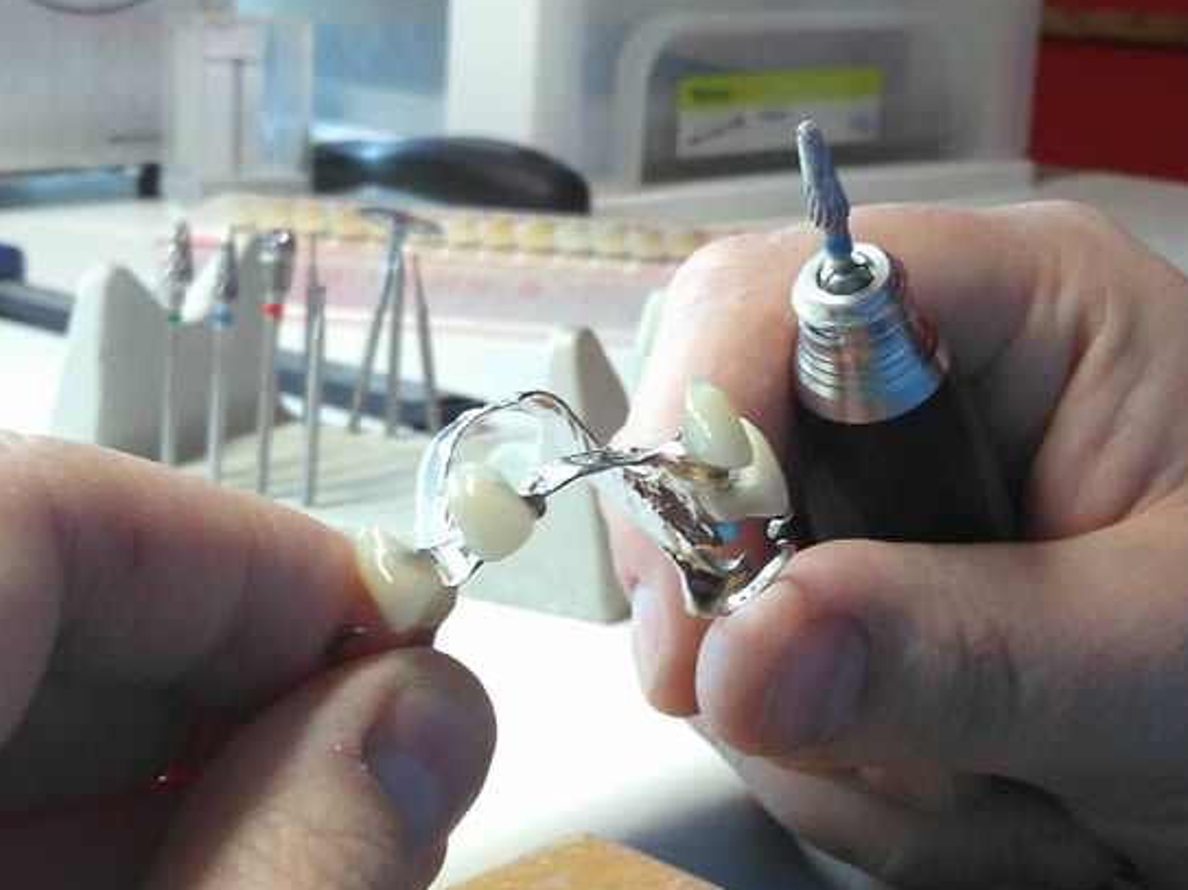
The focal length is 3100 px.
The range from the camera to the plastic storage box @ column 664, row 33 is 111 centimeters.
